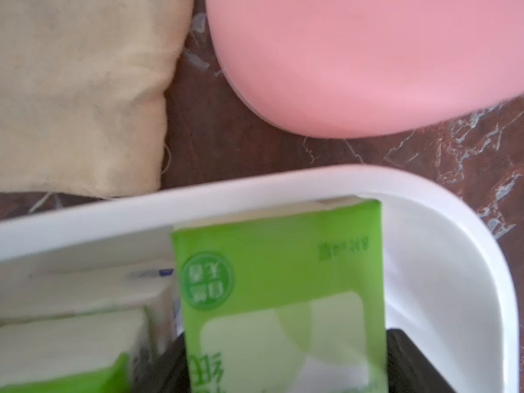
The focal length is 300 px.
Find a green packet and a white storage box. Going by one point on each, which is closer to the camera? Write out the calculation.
Green packet: at (279, 280), depth ≈ 6.7 cm
White storage box: at (447, 312), depth ≈ 9.4 cm
Compare the depths: 6.7 < 9.4
Closer to the camera: green packet
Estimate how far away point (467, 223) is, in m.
0.073
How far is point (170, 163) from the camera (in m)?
0.115
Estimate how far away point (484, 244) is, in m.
0.075
